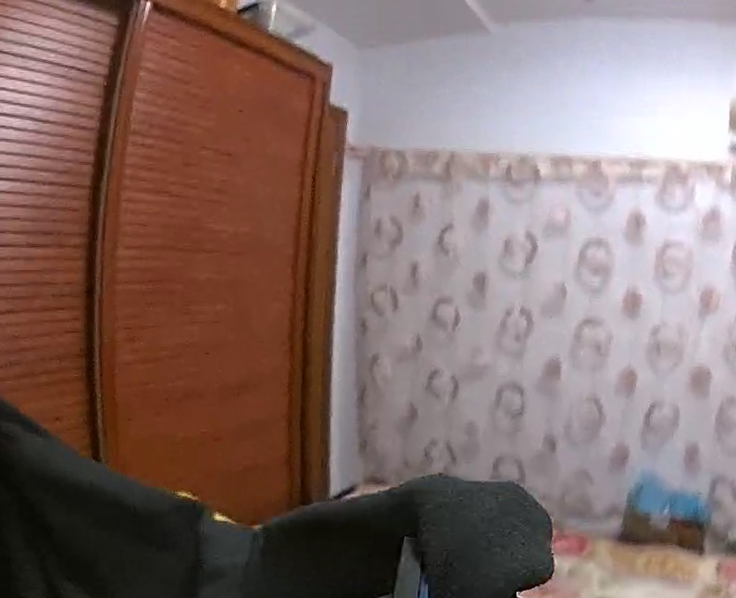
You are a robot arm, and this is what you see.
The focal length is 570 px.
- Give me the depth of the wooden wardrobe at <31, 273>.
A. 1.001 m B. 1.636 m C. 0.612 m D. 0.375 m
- A
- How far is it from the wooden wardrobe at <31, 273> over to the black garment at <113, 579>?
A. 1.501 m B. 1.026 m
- B
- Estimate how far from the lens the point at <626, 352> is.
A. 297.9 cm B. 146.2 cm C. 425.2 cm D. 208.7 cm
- D
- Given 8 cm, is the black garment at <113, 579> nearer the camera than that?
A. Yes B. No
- B
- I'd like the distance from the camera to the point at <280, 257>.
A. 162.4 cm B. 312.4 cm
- A
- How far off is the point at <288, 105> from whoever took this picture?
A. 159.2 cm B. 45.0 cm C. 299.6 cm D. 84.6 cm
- A
